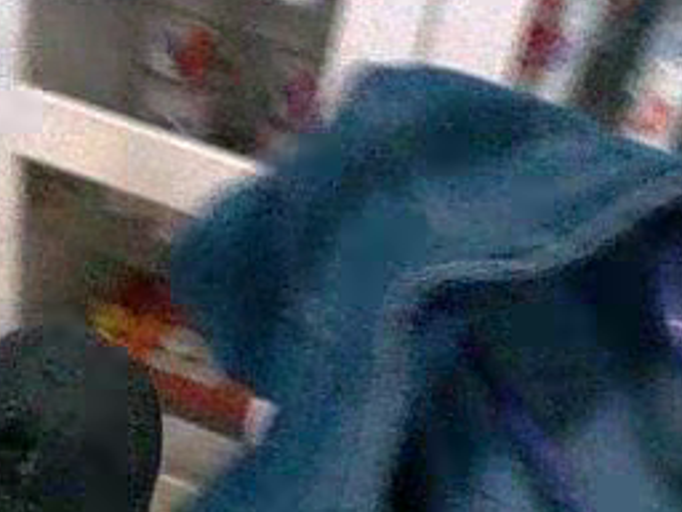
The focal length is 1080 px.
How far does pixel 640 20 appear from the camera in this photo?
714 millimetres

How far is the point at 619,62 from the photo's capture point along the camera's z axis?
28.94 inches

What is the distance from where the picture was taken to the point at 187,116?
91.8 centimetres

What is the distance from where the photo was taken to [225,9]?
866mm

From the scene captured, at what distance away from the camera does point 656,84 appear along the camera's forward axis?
2.391ft

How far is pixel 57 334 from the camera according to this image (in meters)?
0.09

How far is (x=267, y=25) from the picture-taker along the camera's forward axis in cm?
86.0
